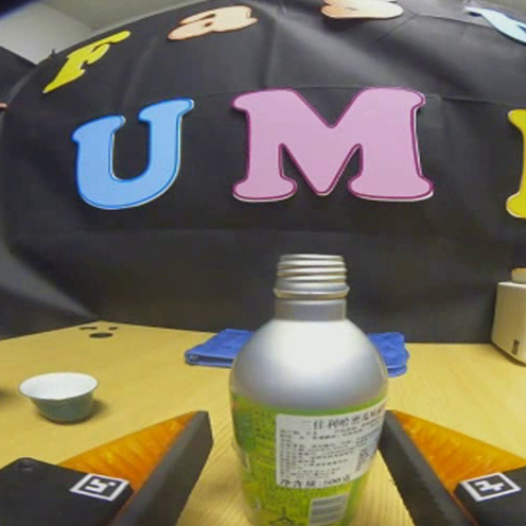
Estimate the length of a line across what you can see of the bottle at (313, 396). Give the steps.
Actual span: about 5.8 cm
Edges: (231, 396), (385, 396)
Span in the image = 385 - 231 = 154 px
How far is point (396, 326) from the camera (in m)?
0.615
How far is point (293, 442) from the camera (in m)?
0.109
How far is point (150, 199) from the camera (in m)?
0.594
